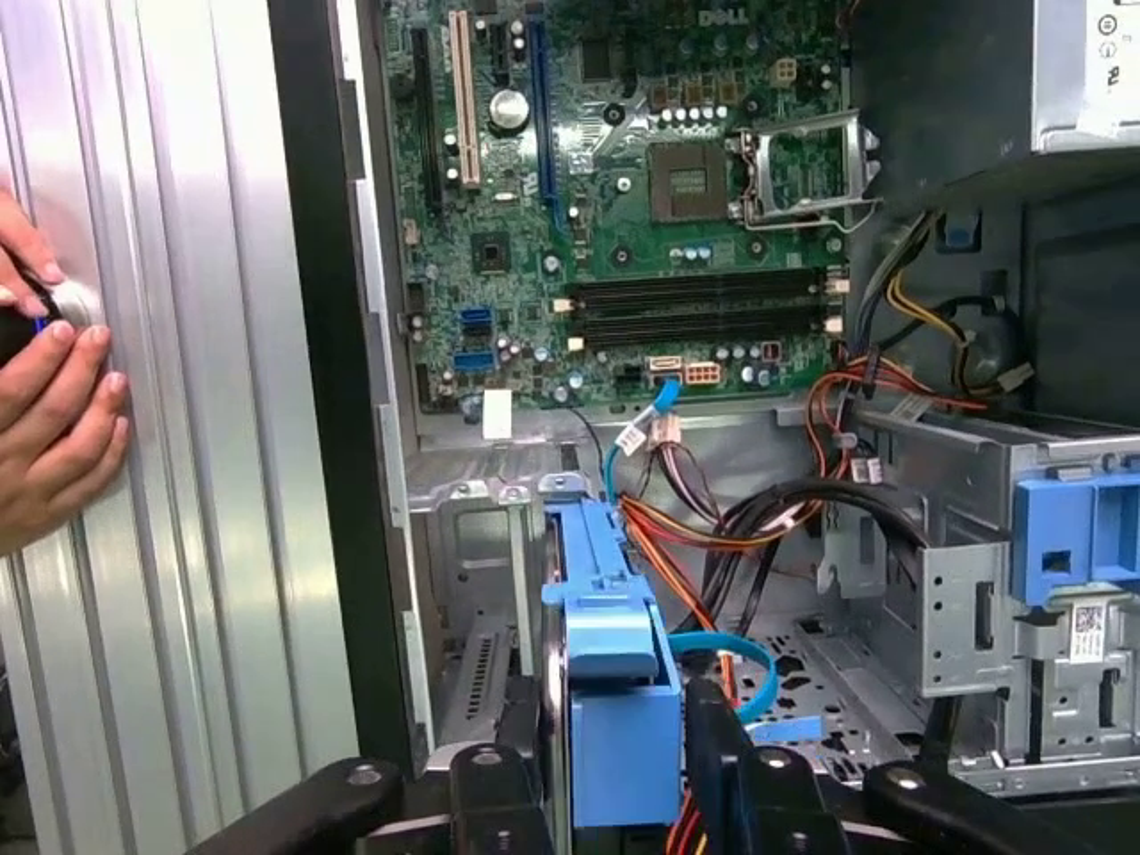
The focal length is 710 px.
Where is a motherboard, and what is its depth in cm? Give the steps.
Pixel: (615, 168)
Edges: (400, 207), (852, 185)
Apparent span = √((852 - 400)² + (207 - 185)²) = 453 px
Actual span ≈ 24.6 cm
Distance = focal length · actual span / apparent span = 710 · 24.6 / 453 = 38.6 cm
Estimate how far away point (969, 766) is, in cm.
28.0
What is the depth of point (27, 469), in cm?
38.4
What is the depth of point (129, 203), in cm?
39.5
